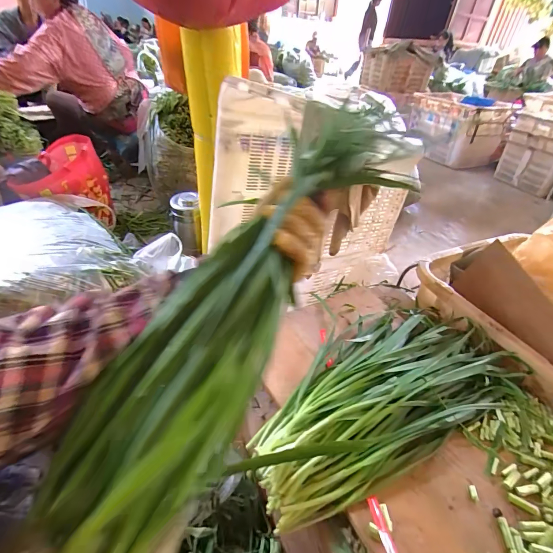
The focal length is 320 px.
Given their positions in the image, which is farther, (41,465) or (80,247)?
(80,247)

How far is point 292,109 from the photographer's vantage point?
0.887 m

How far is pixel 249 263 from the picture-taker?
0.237 m

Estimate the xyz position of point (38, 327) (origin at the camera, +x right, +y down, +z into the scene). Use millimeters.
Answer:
(-163, 35, 219)

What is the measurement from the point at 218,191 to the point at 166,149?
1.700 ft

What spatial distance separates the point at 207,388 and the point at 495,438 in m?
0.454

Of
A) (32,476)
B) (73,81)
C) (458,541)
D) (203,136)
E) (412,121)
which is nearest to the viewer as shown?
(32,476)

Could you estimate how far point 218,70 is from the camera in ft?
2.832

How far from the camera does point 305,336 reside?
0.590 m

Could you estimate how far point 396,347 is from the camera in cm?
52.6

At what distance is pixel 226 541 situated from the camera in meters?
0.565

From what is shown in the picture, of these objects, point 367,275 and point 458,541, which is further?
point 367,275

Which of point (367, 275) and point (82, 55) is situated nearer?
point (367, 275)

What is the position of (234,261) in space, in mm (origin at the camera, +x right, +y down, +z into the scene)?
(-31, -11, 237)

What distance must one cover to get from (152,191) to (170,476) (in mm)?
1681

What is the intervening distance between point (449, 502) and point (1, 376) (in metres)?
0.471

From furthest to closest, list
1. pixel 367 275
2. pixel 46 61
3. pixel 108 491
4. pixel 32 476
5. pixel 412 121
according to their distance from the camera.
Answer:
pixel 412 121 > pixel 46 61 > pixel 367 275 > pixel 32 476 > pixel 108 491

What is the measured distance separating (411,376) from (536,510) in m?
0.194

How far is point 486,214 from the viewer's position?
1.594 metres

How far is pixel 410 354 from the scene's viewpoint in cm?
52.0

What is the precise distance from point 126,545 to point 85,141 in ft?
4.592

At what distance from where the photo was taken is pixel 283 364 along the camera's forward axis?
53.3 cm

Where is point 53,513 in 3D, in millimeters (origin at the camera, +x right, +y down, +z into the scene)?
(-139, 148, 200)
